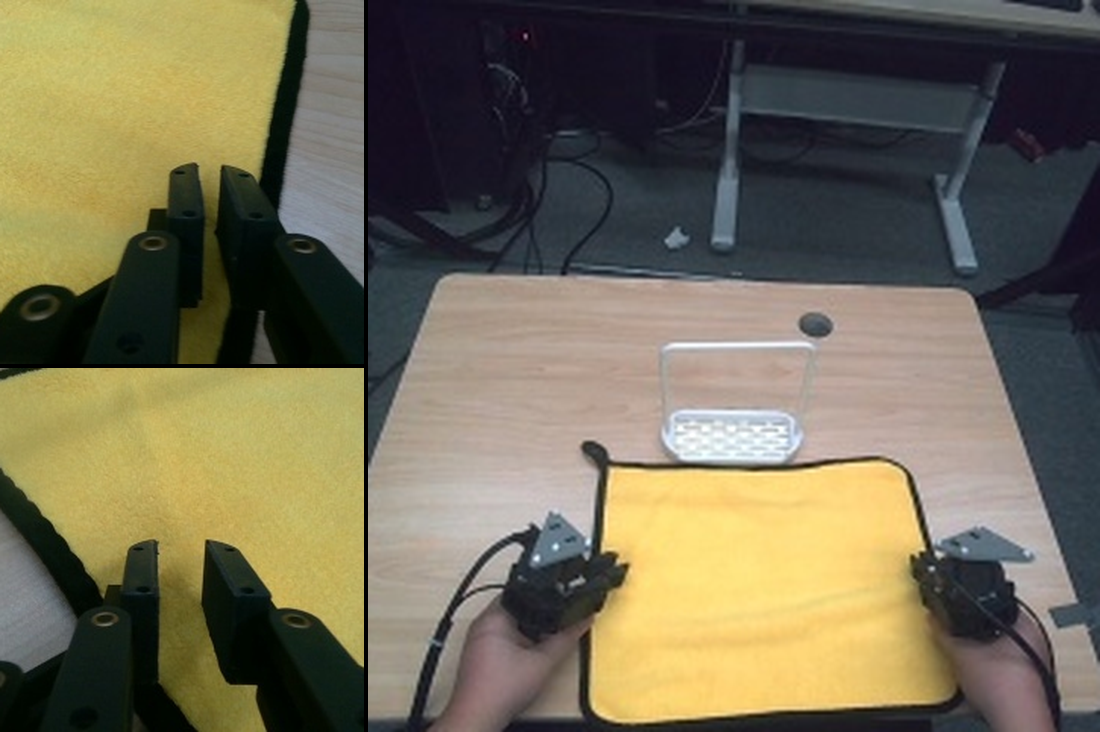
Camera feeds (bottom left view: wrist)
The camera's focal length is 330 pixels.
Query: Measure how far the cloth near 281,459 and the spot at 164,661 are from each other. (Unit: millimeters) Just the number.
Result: 115
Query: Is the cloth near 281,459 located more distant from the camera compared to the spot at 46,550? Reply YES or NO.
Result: YES
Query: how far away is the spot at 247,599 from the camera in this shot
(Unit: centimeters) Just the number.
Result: 7.3
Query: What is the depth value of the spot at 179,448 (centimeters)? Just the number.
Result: 15.1
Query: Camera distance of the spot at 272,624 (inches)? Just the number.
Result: 2.7
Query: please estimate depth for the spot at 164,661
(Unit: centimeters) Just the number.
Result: 9.2
